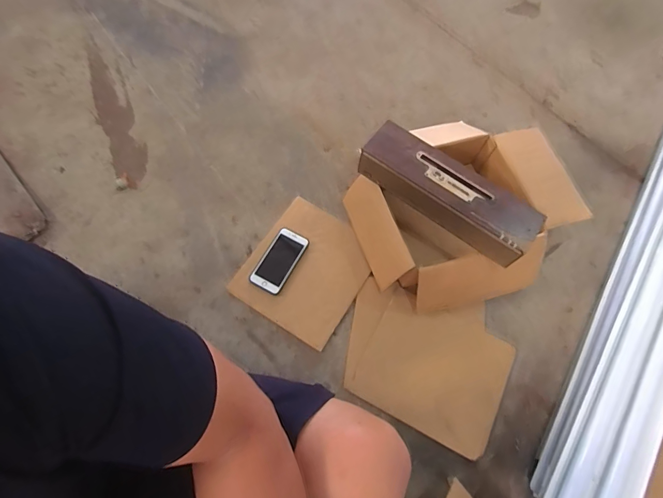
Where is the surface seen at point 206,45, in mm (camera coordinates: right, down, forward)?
(-393, -639, 1200)

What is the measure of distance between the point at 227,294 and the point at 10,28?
118.2 centimetres

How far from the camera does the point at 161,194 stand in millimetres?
989

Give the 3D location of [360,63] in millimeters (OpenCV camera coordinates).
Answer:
(91, -587, 1211)

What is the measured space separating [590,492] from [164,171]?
1.104 m

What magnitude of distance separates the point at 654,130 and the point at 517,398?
961 mm

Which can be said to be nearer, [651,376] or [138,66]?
[651,376]

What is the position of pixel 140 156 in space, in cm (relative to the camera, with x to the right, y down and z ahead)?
(-52.5, -25.4, 105.1)

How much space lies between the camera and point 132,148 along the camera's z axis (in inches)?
41.12

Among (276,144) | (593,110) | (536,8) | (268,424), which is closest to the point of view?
(268,424)

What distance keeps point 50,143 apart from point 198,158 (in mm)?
436

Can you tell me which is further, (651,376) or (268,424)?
(651,376)

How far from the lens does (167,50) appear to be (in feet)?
4.169

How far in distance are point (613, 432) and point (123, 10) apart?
1726 mm

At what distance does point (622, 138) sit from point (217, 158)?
1189 mm

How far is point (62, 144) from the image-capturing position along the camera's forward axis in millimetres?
1061

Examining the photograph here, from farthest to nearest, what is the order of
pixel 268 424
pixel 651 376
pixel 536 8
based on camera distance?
pixel 536 8 > pixel 651 376 > pixel 268 424

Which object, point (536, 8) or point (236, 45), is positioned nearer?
point (236, 45)

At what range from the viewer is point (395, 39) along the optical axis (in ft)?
3.912

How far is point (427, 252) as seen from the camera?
2.976 ft

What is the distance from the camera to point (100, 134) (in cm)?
106.6

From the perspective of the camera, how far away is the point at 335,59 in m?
1.234

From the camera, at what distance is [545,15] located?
4.355ft
